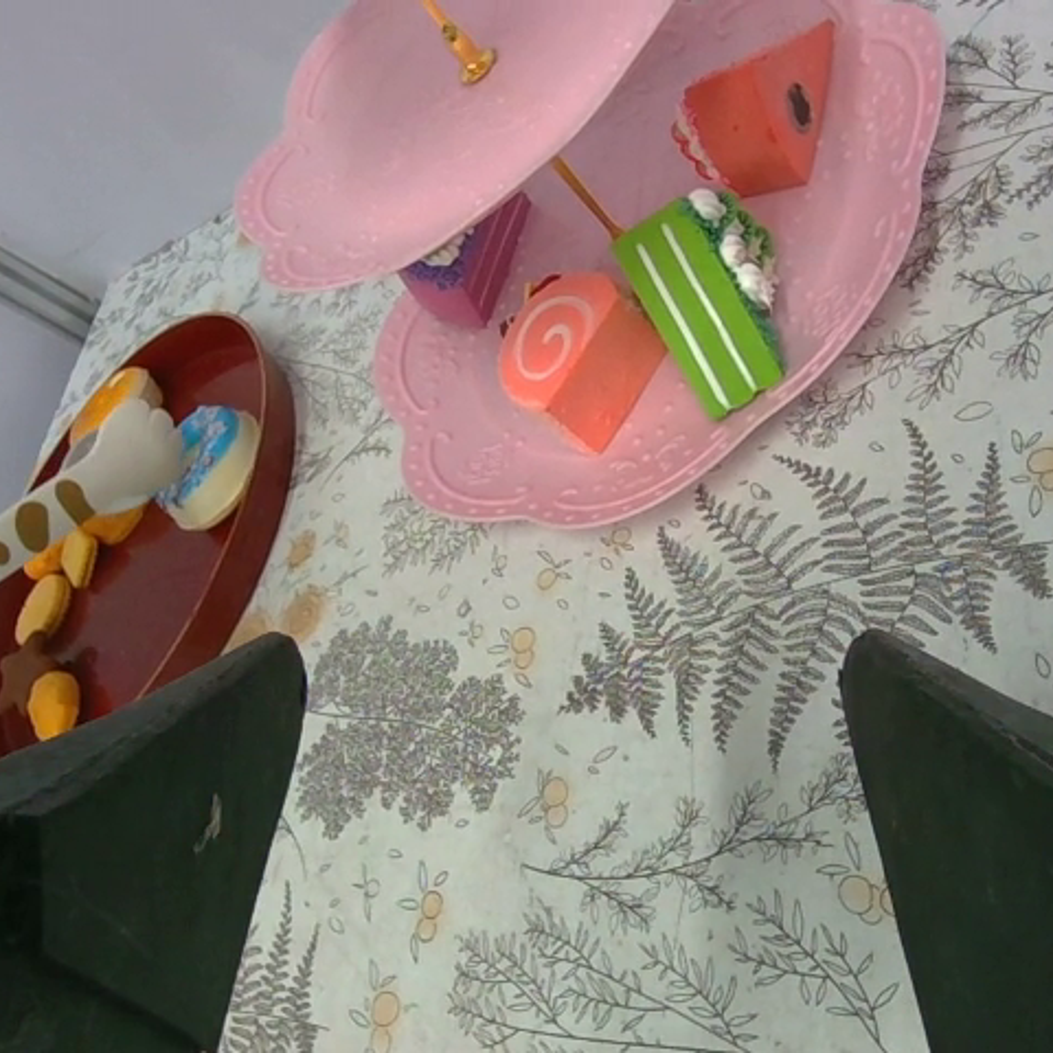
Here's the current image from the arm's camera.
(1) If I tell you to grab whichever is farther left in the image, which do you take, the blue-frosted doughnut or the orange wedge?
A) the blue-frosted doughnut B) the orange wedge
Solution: A
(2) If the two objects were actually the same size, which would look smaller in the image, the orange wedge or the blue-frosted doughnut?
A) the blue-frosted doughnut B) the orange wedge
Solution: A
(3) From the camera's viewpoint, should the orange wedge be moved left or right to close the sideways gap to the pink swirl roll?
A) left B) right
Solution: A
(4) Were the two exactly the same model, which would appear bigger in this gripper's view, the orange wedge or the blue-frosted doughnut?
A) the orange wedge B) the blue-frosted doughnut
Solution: A
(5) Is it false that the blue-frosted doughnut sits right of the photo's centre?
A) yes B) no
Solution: A
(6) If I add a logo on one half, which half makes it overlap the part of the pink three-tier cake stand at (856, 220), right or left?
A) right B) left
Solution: A
